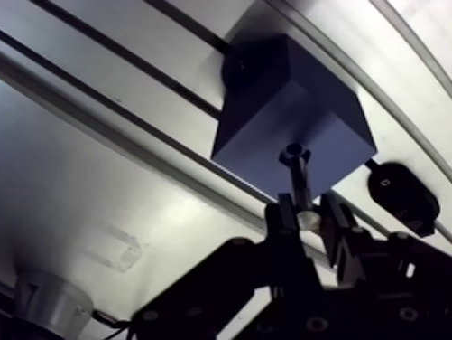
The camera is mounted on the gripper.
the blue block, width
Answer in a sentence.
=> The real width of the blue block is roughly 11 cm.
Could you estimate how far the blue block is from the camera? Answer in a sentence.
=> The blue block sits 18 cm from the camera.
